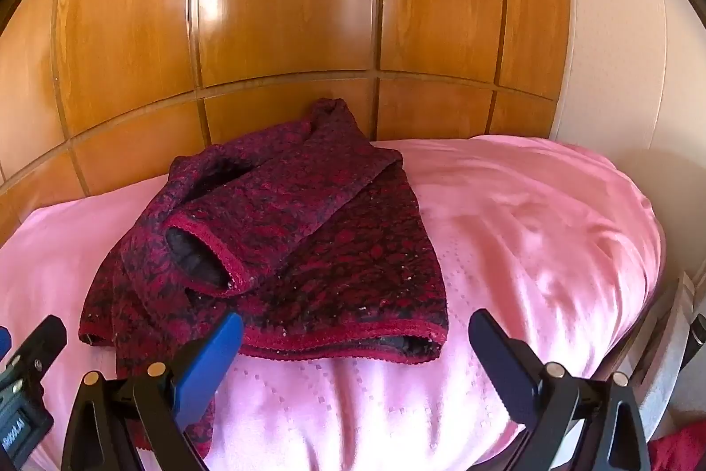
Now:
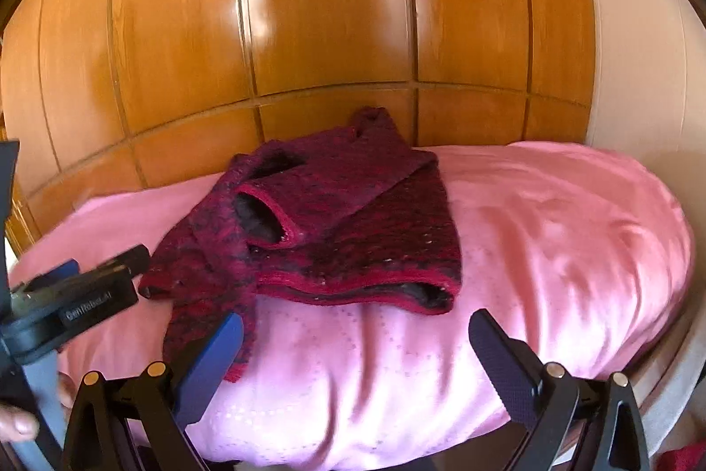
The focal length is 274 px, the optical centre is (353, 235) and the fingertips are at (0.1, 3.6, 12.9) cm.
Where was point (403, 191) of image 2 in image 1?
[368, 201]
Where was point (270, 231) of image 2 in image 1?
[214, 272]
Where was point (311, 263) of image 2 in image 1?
[267, 307]
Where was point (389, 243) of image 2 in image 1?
[360, 280]
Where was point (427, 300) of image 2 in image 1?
[408, 347]
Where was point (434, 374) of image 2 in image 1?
[422, 428]
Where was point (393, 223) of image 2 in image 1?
[361, 247]
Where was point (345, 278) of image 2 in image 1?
[311, 329]
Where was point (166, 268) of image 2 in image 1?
[104, 312]
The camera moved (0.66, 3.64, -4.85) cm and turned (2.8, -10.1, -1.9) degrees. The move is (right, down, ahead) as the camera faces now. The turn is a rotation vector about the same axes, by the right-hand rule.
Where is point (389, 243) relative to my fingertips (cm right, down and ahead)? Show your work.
Match in image 1: (360, 280)
Lens distortion: small
Corrected for the turn = (360, 280) rotated by (-2.8, 10.1, 1.9) degrees = (408, 296)
Disparity in y = 296 - 243 = 53 px
Pixels from centre = 296 - 235 = 61 px
Depth = (focal length * move down - pixels from centre * move ahead) / disparity = (274 * 3.64 - 61 * (-4.85)) / 53 = (997.36 - (-295.85)) / 53 = 1293.21 / 53 = 24.4 cm
Right of the camera = (x - centre x) * depth / focal length = (389 - 353) * 24.4 / 274 = 3.2 cm
Down from the camera = (y - centre y) * depth / focal length = (243 - 235) * 24.4 / 274 = 0.7 cm
Offset = (right, down, depth) - fingertips = (3.2, 0.7, 24.4) - (0.1, 3.6, 12.9) = (3.1, -2.9, 11.5) cm
Would closing now pinch that exact spot? no
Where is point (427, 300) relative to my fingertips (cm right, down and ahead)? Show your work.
Match in image 1: (408, 347)
Lens distortion: too large to triangulate
Estimated depth ~ 21.1 cm
Right of the camera ~ 6.0 cm
Down from the camera ~ 5.2 cm
Offset = (right, down, depth) - fingertips = (6.0, 5.2, 21.1) - (0.1, 3.6, 12.9) = (5.9, 1.6, 8.2) cm
Would closing now pinch that exact spot? no
